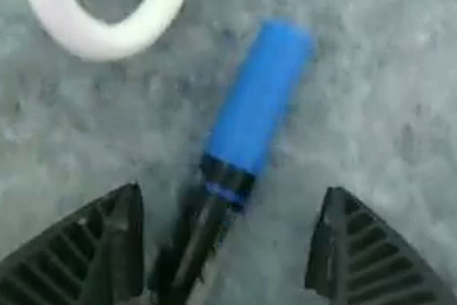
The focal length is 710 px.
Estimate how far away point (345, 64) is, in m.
0.132
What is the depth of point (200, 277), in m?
0.121
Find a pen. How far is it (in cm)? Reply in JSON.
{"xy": [188, 269], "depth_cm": 12.1}
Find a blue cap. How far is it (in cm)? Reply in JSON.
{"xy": [255, 100], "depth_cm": 12.4}
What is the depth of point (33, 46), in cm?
12.9
